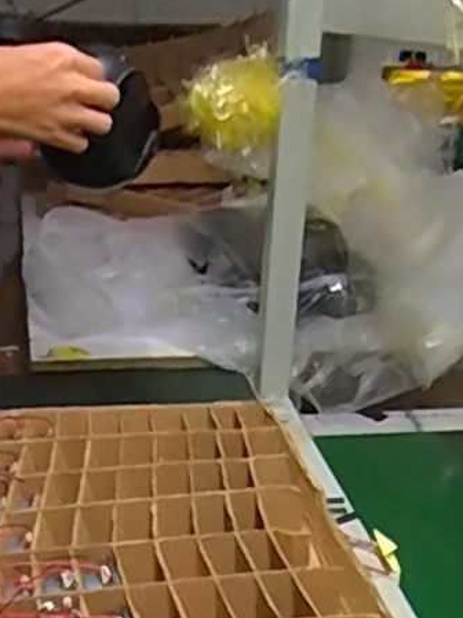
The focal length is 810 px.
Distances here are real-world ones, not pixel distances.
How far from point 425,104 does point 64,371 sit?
127.5 cm

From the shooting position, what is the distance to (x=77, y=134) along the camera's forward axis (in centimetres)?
72.3

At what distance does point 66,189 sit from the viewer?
6.162 feet

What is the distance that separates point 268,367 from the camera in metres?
1.110

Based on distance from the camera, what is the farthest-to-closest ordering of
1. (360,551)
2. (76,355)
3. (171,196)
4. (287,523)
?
(171,196)
(76,355)
(360,551)
(287,523)

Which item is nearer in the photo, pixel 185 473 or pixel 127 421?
pixel 185 473

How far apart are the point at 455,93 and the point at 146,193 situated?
0.850 meters

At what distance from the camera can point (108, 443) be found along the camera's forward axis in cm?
72.7

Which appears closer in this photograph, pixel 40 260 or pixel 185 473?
pixel 185 473

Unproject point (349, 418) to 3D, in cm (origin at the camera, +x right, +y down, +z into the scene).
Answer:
(16.9, 15.9, 117.2)

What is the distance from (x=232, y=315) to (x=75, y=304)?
0.268 metres

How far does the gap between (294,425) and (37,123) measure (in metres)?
0.521

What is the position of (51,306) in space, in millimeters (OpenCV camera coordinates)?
(-284, -1, 1282)

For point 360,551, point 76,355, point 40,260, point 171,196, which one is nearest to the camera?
point 360,551

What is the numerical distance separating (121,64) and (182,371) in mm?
496

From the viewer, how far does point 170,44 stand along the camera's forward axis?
193.9cm

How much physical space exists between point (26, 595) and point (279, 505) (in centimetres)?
21.9

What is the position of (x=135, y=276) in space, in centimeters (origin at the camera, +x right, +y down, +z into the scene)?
(-16.8, -5.3, 143.2)

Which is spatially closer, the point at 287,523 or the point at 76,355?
the point at 287,523

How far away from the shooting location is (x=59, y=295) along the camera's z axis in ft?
4.222

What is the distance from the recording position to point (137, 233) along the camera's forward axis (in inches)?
58.13

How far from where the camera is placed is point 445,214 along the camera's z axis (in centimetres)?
129.5

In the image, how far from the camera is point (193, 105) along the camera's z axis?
3.257 feet
